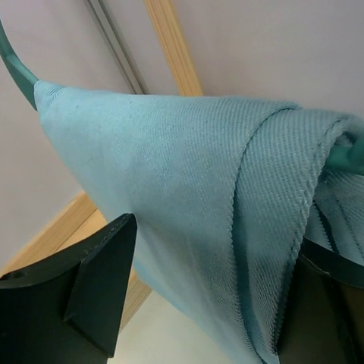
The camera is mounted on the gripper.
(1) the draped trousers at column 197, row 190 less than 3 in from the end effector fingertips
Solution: yes
